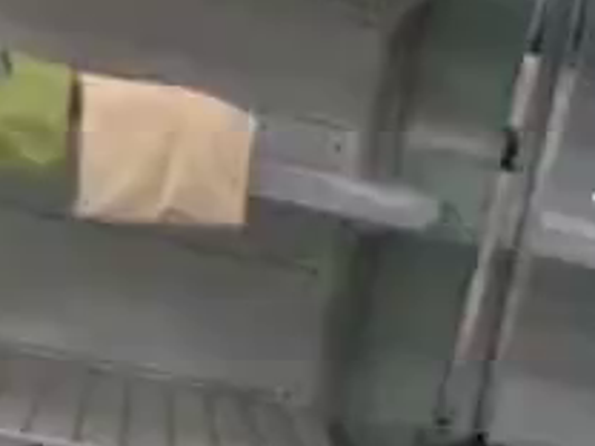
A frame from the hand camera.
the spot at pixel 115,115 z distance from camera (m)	1.0
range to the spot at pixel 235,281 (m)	1.4
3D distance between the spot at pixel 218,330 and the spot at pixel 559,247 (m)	0.6
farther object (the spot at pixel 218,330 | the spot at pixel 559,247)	spot at pixel 218,330
